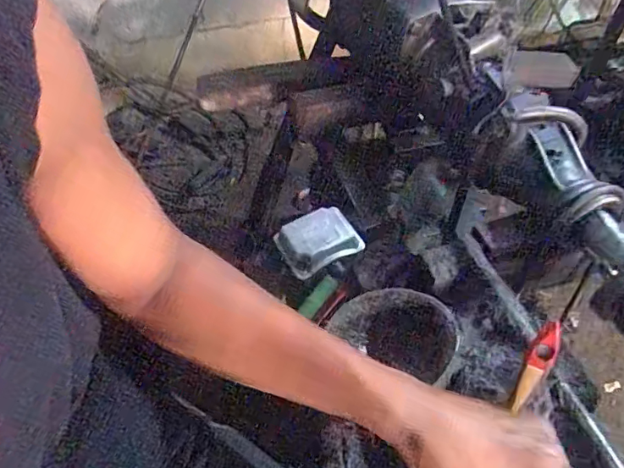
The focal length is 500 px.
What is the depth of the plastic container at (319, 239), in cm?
57.8
